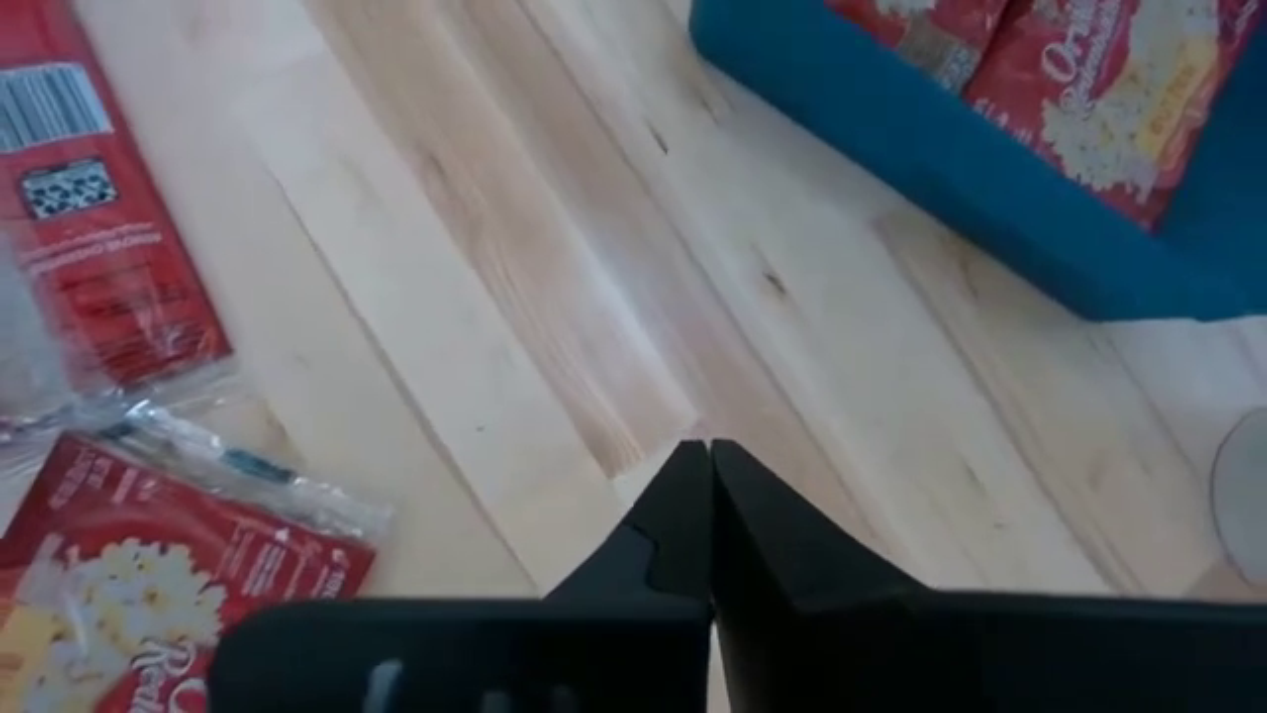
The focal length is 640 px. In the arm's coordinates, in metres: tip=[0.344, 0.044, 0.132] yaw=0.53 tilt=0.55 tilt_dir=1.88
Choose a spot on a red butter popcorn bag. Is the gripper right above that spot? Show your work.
Red butter popcorn bag: at (1101, 76)
Where the gripper would land: (618, 470)
Error right in the image ≈ 0.203 m
Error up in the image ≈ 0.168 m
Image right, in the arm's axes = (cos(yaw), sin(yaw)) = (cos(0.53), sin(0.53)) = (0.863, 0.506)
Image up, in the arm's axes = (-sin(yaw), cos(yaw)) = (-0.506, 0.863)
Move = error right × image right + error up × image up = 0.203 × (0.863, 0.506) + 0.168 × (-0.506, 0.863) = (0.090, 0.248) m
Goal = tip + move = (0.344, 0.044) + (0.090, 0.248) = (0.434, 0.292) m
Length of the move = √(0.090² + 0.248²) = 0.264 m
Lined up (within 0.02 m)? 0.264 ≥ 0.02, so no
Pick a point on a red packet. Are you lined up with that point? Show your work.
Red packet: at (86, 220)
Where the gripper would land: (618, 470)
Error right in the image ≈ -0.188 m
Error up in the image ≈ 0.082 m
Image right, in the arm's axes = (cos(yaw), sin(yaw)) = (cos(0.53), sin(0.53)) = (0.863, 0.506)
Image up, in the arm's axes = (-sin(yaw), cos(yaw)) = (-0.506, 0.863)
Move = error right × image right + error up × image up = -0.188 × (0.863, 0.506) + 0.082 × (-0.506, 0.863) = (-0.204, -0.024) m
Goal = tip + move = (0.344, 0.044) + (-0.204, -0.024) = (0.140, 0.020) m
Length of the move = √((-0.204)² + (-0.024)²) = 0.205 m
Lined up (within 0.02 m)? 0.205 ≥ 0.02, so no
